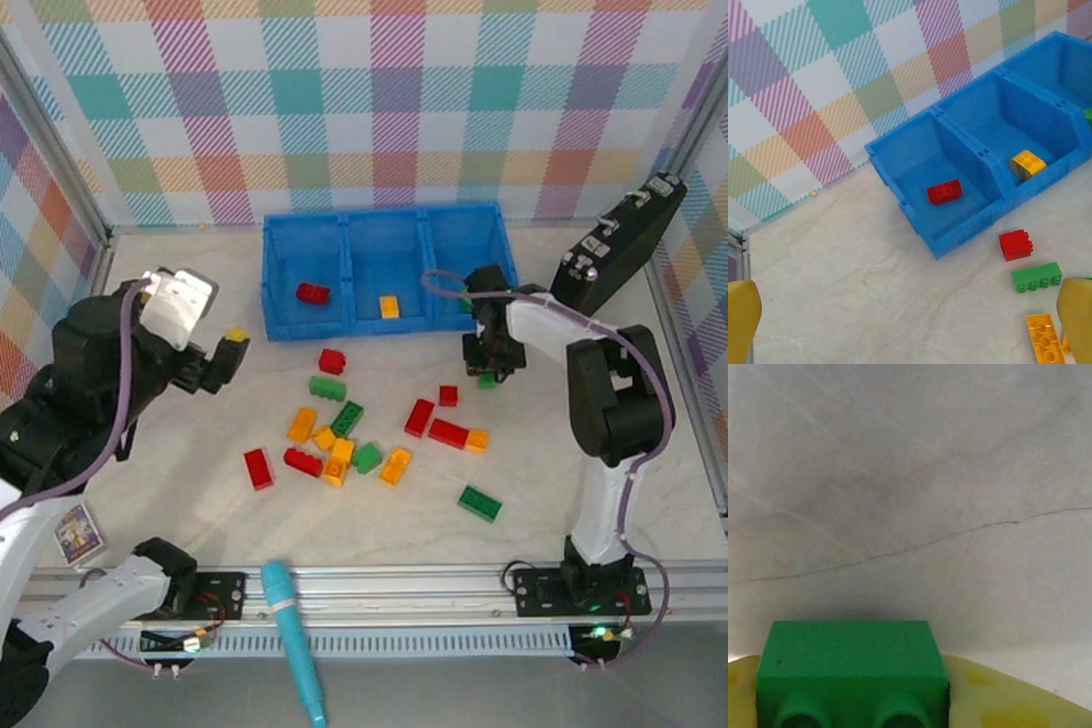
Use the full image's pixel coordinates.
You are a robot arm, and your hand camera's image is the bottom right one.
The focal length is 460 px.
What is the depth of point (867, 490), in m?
0.09
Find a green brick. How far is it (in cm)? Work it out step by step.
Location: (852, 697)
Edge pixels: (756, 704), (949, 704)
Size in pixels = 949 − 756 = 193 px
Actual size ≈ 3.1 cm
Distance = focal length × actual size / size in pixels = 460 × 3.1 / 193 = 7.4 cm
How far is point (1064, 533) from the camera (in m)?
0.10
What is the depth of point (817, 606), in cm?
9.9
